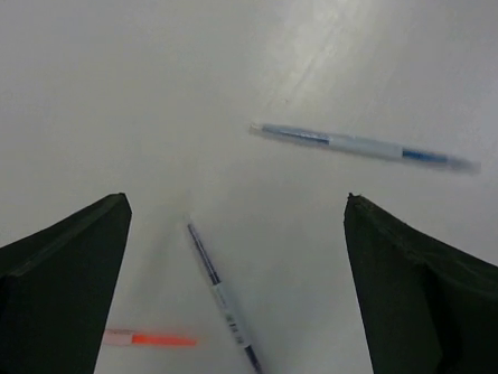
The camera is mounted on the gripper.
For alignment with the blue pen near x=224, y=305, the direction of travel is left.
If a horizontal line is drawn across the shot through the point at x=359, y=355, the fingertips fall above it.
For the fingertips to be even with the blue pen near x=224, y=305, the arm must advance 3.2 centimeters.
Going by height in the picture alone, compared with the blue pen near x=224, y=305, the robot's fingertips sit higher.
